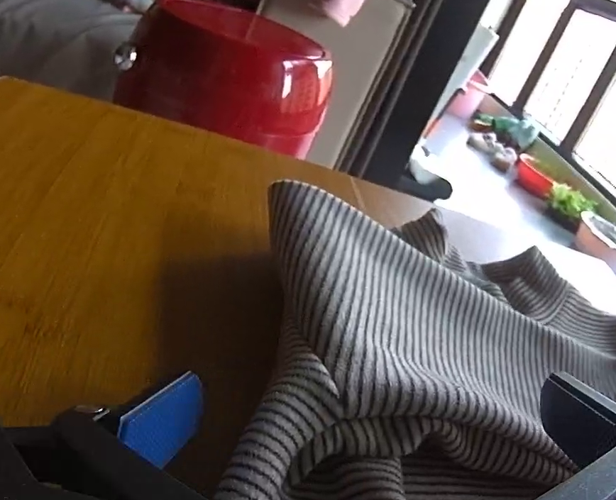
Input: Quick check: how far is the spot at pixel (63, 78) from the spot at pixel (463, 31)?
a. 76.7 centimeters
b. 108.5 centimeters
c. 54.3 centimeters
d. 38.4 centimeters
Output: b
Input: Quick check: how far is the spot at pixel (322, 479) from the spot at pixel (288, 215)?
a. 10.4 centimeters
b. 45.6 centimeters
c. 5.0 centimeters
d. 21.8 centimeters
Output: a
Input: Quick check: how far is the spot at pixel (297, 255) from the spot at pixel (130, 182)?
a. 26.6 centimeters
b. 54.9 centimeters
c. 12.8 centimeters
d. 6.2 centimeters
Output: c
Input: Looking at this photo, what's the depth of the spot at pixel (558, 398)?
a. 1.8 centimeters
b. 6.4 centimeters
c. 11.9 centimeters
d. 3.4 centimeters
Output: c
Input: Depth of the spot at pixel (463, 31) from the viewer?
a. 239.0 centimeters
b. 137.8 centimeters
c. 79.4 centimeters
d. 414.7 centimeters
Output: b
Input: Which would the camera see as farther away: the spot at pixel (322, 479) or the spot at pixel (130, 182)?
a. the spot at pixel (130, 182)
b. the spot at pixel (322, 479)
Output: a
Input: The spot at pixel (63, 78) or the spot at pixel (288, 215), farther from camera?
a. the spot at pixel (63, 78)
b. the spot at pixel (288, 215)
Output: a
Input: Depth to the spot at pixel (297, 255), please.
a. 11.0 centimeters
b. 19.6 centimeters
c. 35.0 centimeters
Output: b
